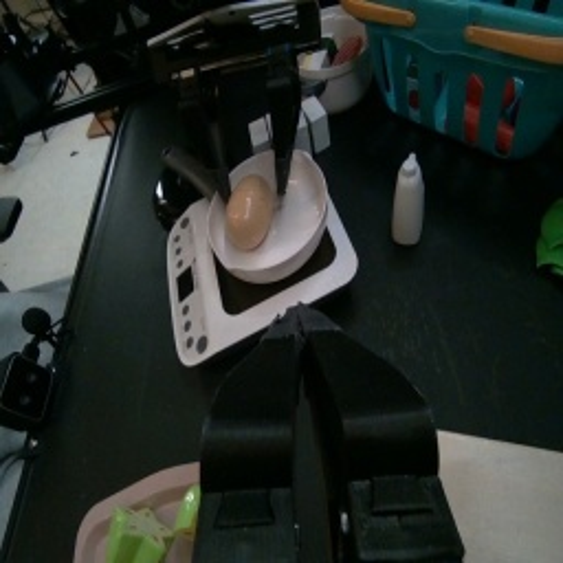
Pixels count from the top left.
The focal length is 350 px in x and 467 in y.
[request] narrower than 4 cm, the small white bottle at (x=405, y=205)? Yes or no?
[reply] yes
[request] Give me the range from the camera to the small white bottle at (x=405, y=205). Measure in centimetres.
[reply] 30.3 cm
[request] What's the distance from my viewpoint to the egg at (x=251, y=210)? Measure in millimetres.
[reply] 302 mm
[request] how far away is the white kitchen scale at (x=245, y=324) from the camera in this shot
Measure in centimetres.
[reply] 29.5 cm
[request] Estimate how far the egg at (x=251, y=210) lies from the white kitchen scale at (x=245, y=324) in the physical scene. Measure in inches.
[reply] 2.9 in
